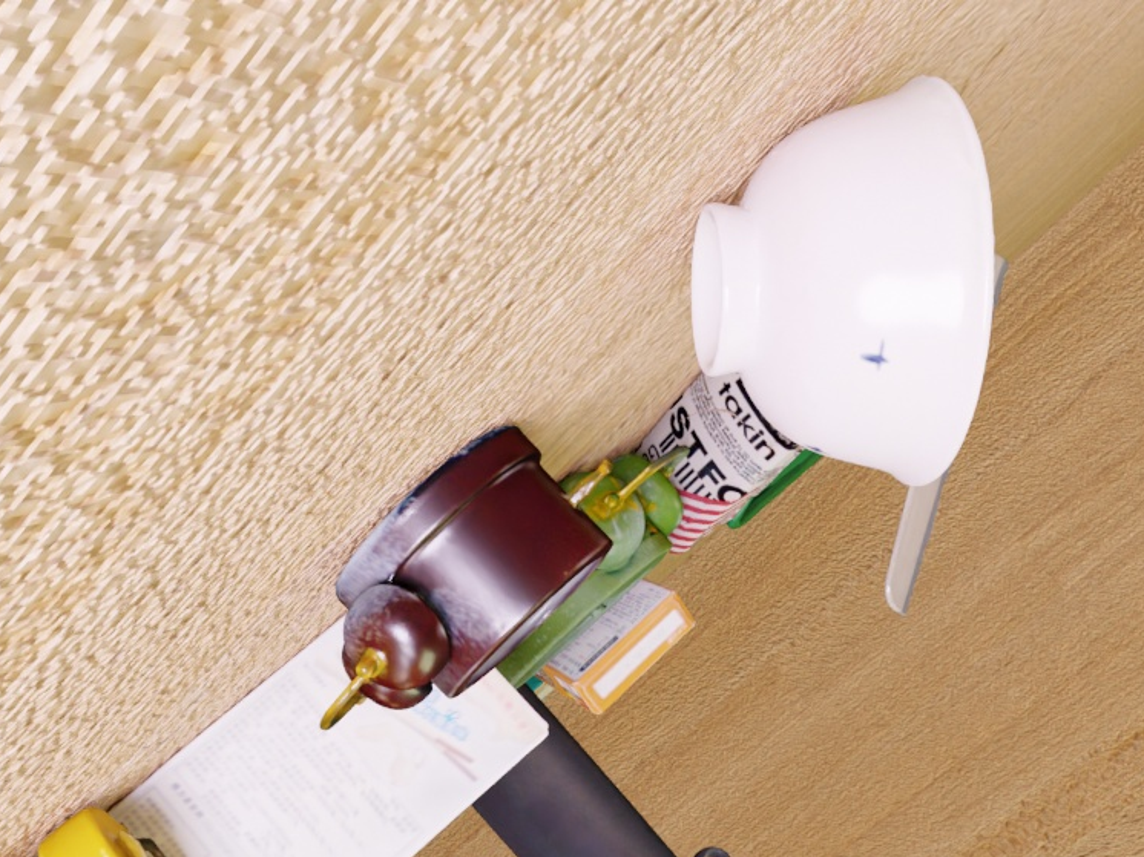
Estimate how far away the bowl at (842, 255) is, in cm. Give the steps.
Opposite edges: (919, 77), (919, 485)
True span ≈ 12.0 cm
Span in pixels = 485 - 77 = 408 px
Focal length ≈ 1410 px
Depth = focal length * true span / span in pixels = 1410 * 12.0 / 408 = 41.5 cm
